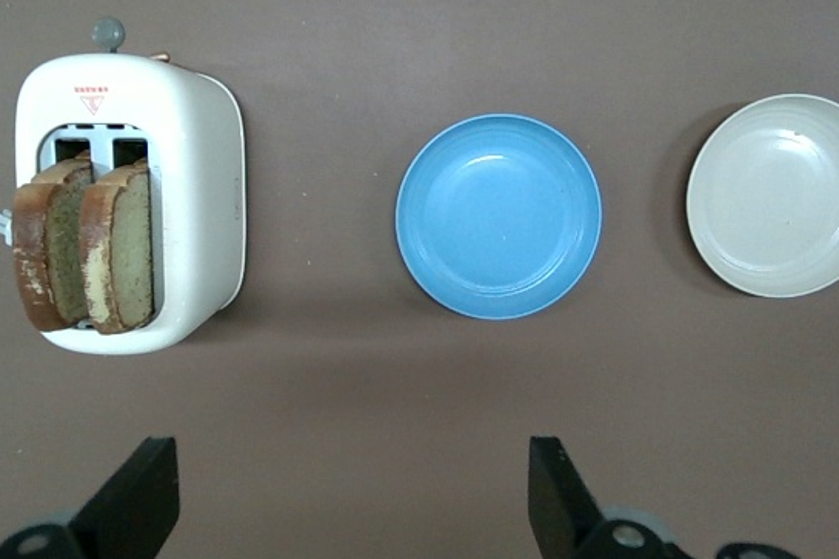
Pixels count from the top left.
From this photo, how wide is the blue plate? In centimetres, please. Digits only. 20.0
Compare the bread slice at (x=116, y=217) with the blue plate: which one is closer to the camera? bread slice
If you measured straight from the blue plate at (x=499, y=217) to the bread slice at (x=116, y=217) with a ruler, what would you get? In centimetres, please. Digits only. 35.5
